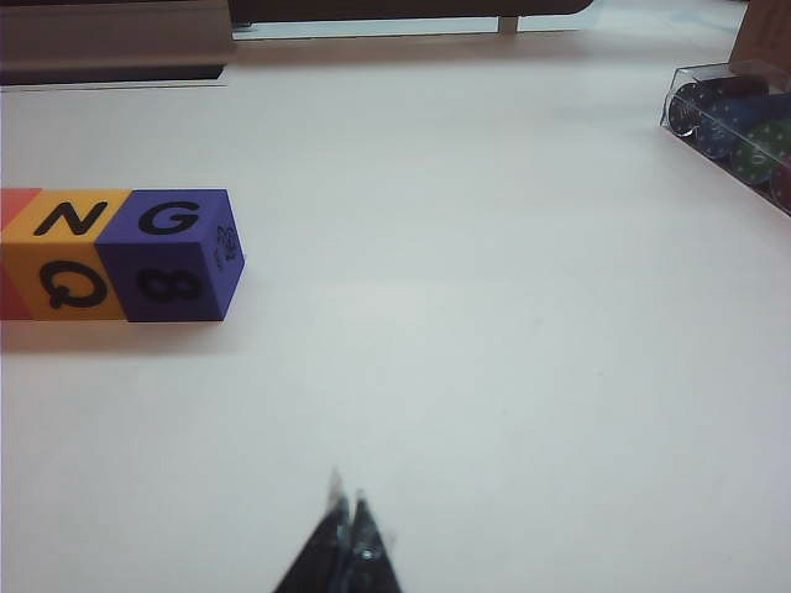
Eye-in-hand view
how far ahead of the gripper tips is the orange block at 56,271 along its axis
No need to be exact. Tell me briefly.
Something like 0.18 m.

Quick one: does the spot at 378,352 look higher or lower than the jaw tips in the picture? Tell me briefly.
In the picture, the spot at 378,352 appears higher than the jaw tips.

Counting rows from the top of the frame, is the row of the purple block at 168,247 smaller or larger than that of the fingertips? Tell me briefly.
The row number is smaller for the purple block at 168,247.

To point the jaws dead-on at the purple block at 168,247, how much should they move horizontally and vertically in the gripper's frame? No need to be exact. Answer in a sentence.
Move 0.11 m left and 0.04 m down.

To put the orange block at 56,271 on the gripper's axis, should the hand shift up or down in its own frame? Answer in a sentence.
Move the gripper down.

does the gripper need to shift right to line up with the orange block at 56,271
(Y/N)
N.

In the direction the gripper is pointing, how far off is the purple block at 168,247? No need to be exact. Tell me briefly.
The purple block at 168,247: 0.18 m.

